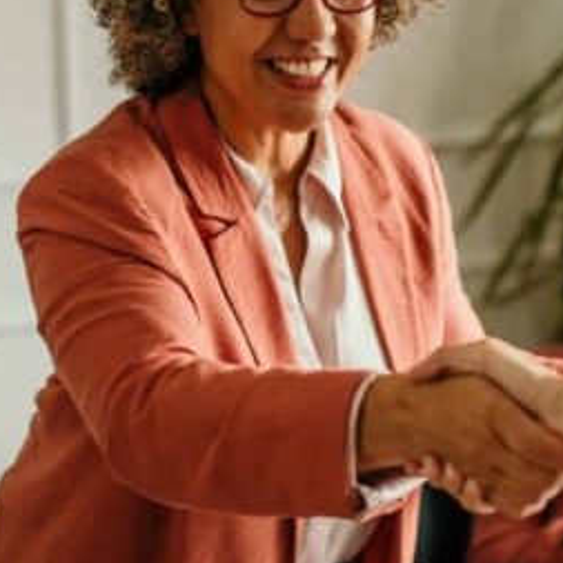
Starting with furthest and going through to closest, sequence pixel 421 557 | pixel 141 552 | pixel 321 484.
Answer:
pixel 421 557, pixel 141 552, pixel 321 484

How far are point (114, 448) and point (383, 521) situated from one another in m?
0.38

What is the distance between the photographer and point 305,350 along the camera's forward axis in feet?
6.13

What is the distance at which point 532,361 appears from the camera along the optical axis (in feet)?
5.13

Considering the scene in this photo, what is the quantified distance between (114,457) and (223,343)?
220mm

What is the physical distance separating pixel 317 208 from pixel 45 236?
34cm

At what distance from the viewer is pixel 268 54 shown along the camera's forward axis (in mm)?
1834

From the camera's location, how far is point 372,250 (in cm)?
194

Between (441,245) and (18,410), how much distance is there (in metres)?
1.36

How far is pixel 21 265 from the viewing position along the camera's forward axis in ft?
10.3

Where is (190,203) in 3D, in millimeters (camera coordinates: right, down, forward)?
(-93, -80, 1814)

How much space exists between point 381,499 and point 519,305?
90.6 inches

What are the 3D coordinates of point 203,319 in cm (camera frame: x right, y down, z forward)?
(-8, 4, 177)

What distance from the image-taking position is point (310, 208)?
1.95 metres

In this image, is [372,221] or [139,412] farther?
[372,221]

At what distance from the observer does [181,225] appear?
1789mm

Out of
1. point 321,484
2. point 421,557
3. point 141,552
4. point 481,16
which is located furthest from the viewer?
point 481,16

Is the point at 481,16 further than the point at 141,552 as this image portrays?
Yes

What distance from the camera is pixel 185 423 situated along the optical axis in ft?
5.08

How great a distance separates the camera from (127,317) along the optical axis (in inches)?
65.2

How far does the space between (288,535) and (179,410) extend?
0.93 ft

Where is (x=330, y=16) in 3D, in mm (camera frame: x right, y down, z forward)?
(51, -276, 1840)
